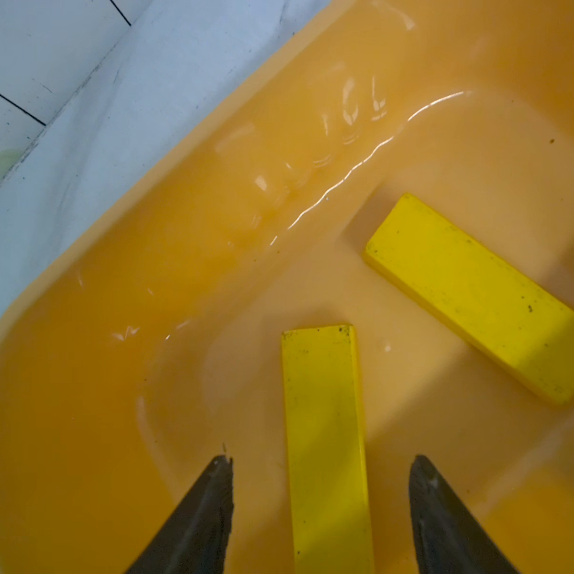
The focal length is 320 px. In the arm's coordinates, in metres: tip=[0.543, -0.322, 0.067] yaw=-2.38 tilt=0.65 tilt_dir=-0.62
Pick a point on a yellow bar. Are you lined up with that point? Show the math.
Yellow bar: at (477, 293)
Spot straight below the gripper: (326, 433)
Error right in the image ≈ 0.059 m
Error up in the image ≈ 0.052 m
Image right, in the arm's axes = (cos(yaw), sin(yaw)) = (cos(-2.38), sin(-2.38)) = (-0.724, -0.690)
Image up, in the arm's axes = (-sin(yaw), cos(yaw)) = (0.690, -0.724)
Move = error right · image right + error up · image up = 0.059 · (-0.724, -0.690) + 0.052 · (0.690, -0.724) = (-0.007, -0.078) m
Target = tip + move = (0.543, -0.322) + (-0.007, -0.078) = (0.536, -0.400) m
Length of the move = √((-0.007)² + (-0.078)²) = 0.078 m
Lined up (within 0.02 m)? 0.078 ≥ 0.02, so no
